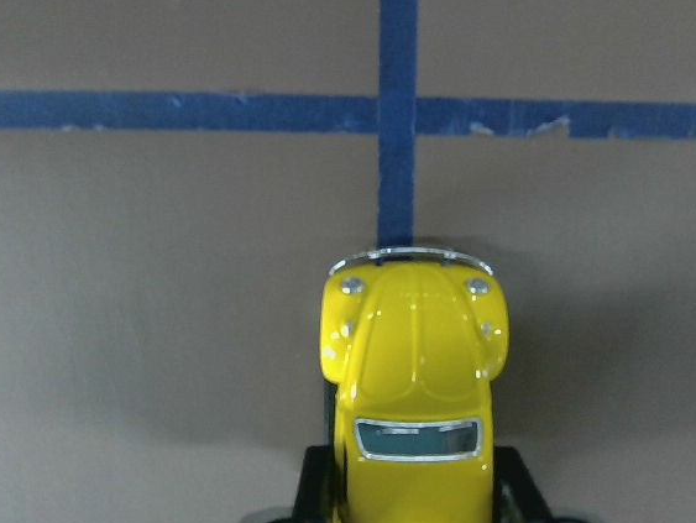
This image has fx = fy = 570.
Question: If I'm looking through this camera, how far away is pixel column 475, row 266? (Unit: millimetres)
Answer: 158

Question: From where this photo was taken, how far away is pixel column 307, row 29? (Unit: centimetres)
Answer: 15.2

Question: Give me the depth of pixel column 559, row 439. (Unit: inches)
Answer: 6.7

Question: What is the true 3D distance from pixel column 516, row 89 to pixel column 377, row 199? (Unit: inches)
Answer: 1.9

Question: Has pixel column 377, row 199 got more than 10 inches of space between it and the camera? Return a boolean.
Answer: false

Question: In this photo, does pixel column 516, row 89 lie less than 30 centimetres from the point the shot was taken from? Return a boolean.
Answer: true

